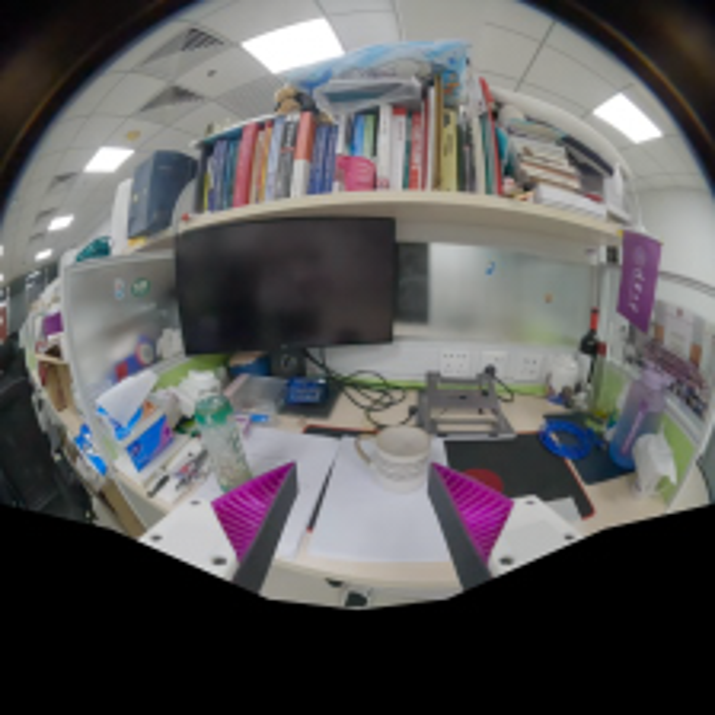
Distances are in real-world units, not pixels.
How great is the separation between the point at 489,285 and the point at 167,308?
33.50 inches

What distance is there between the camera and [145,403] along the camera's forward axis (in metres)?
0.424

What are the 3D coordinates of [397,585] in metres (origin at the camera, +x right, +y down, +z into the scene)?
(0.051, 0.301, 0.269)

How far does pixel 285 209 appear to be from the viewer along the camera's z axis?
0.489 m

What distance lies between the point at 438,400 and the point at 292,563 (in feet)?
1.570

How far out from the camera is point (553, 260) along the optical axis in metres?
0.613

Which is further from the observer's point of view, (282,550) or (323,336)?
(323,336)

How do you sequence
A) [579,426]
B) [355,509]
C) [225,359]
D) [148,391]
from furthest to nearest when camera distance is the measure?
[225,359]
[579,426]
[148,391]
[355,509]

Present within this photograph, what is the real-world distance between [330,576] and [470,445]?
0.377m

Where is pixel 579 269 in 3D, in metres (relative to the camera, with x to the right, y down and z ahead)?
(0.655, -0.258, 0.598)

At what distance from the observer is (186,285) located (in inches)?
23.20

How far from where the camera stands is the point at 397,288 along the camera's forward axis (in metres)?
0.742

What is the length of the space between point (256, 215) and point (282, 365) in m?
0.418

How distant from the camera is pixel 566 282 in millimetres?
624

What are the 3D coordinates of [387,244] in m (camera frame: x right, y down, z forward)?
(0.070, -0.271, 0.634)

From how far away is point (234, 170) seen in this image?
1.782 feet

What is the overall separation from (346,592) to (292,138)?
1431 mm

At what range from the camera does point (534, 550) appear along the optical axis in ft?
0.191

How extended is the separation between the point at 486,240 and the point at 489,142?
303mm

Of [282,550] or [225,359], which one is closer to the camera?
[282,550]

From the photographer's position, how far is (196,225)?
0.533 metres

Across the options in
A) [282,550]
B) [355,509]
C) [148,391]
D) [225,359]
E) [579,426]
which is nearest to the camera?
[282,550]

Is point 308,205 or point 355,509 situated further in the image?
point 308,205
